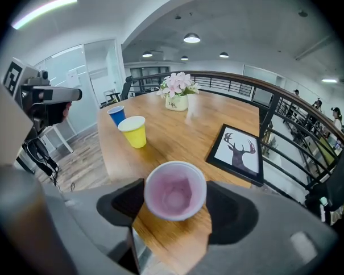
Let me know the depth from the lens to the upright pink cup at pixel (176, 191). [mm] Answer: 106
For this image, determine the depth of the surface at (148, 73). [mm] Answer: 4997
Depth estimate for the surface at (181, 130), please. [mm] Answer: 310
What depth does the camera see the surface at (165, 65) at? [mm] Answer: 5105
